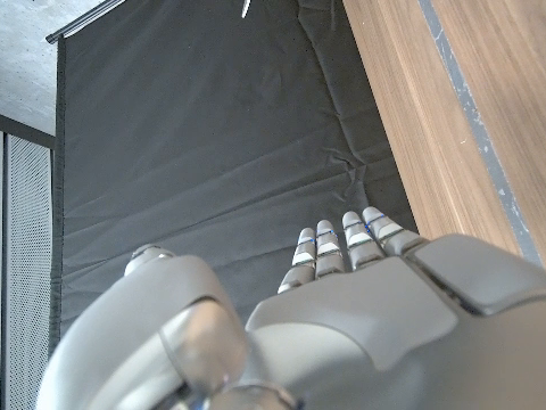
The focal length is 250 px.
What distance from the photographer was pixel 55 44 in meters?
0.951

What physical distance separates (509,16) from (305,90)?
0.453 meters

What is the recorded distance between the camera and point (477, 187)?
0.800ft

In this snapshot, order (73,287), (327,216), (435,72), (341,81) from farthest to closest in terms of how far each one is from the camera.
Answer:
(73,287) > (341,81) > (327,216) > (435,72)

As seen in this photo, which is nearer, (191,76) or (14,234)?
(191,76)

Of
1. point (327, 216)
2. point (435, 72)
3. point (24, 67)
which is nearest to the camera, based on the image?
point (435, 72)

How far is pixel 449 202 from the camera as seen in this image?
30.9 centimetres

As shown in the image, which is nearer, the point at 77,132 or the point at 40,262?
the point at 77,132

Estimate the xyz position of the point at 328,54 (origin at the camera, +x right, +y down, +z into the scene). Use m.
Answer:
(0.131, -0.323, 0.590)

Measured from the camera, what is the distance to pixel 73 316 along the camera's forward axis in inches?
25.59

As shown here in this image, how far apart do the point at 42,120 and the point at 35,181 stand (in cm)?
28.5

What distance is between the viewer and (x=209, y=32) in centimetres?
71.1

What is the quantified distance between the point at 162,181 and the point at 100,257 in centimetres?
23.3

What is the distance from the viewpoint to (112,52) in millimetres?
813

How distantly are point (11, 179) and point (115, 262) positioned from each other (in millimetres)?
951

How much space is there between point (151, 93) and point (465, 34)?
0.732m

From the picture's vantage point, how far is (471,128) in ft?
0.752

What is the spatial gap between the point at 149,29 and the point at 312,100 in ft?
1.825

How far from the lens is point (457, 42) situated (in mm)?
220

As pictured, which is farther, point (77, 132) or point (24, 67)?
point (24, 67)

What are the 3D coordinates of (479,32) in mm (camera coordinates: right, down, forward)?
(164, -125, 191)

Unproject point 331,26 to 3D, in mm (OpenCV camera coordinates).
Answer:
(141, -388, 602)

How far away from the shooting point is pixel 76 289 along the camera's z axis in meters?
0.665
